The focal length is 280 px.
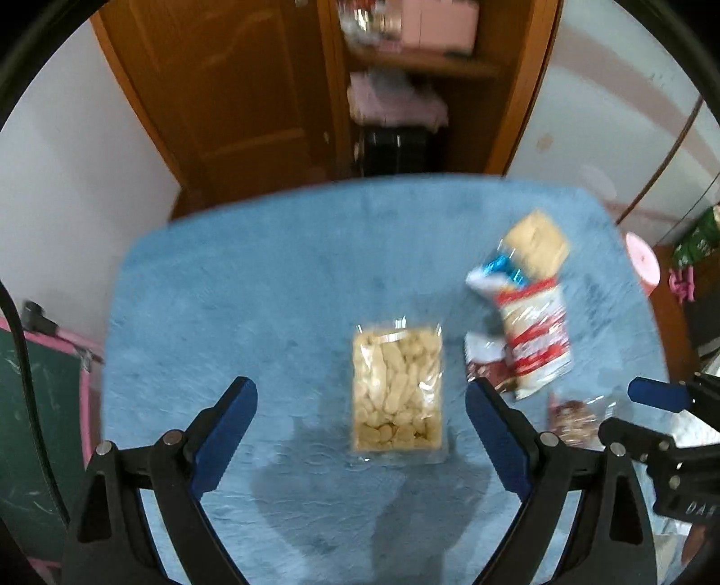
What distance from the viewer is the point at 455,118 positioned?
2.073ft

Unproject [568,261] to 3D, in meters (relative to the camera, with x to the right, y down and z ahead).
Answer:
(0.224, -0.046, 0.231)

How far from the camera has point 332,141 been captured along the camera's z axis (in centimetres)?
113.2

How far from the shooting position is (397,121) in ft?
2.207

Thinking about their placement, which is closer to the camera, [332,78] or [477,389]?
[477,389]

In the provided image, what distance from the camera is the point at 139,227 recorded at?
863 mm

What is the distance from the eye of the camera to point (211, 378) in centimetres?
20.4

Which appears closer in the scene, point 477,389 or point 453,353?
point 477,389

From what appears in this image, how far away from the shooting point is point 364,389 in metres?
0.170

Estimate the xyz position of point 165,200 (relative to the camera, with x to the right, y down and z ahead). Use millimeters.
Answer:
(-932, -501, 1033)

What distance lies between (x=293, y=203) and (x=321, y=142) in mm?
1078

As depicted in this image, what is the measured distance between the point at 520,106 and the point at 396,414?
60.5 cm

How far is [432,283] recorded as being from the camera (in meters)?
0.227

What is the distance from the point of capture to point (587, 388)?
18.2 cm

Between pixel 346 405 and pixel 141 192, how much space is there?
1.258 m

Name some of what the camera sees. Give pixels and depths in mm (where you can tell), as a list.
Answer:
- blue fuzzy table cover (252, 288): 233 mm
- blue foil pack (500, 266): 212 mm
- pink plastic stool (644, 261)

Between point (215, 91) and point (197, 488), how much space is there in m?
1.262

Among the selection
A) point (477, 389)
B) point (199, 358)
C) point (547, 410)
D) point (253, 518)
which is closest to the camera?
point (477, 389)
